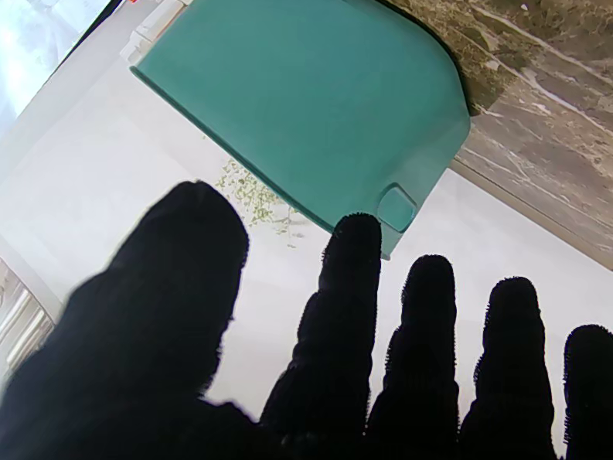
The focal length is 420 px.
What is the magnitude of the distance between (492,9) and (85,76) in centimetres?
103.5

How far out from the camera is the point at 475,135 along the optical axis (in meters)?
0.394

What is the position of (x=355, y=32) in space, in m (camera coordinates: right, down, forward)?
(0.034, -0.132, 0.282)

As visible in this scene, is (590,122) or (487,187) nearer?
(590,122)

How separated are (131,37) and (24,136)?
32.5cm

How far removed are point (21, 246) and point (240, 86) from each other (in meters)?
0.824

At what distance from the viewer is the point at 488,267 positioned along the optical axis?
56.2 cm

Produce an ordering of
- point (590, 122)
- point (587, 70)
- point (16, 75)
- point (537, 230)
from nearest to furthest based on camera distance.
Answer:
point (587, 70), point (590, 122), point (537, 230), point (16, 75)

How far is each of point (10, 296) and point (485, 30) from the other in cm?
97.5

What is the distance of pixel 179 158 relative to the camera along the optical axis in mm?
838

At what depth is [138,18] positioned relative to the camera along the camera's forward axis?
1.023 meters

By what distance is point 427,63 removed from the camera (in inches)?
10.77

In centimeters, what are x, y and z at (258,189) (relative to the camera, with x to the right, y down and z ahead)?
(-7.8, -7.0, 76.6)

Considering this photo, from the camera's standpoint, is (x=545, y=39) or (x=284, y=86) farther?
(x=284, y=86)

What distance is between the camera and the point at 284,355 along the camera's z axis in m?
0.667

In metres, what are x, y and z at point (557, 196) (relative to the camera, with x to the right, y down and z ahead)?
(0.246, -0.033, 0.378)

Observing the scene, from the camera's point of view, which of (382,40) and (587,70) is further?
(382,40)

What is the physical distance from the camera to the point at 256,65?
30.6cm

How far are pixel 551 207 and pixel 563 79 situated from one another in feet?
0.819

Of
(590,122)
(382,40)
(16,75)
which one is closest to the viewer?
(590,122)

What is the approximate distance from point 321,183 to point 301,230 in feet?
1.455

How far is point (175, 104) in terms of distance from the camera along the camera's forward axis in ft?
1.062

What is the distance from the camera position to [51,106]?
1056 millimetres
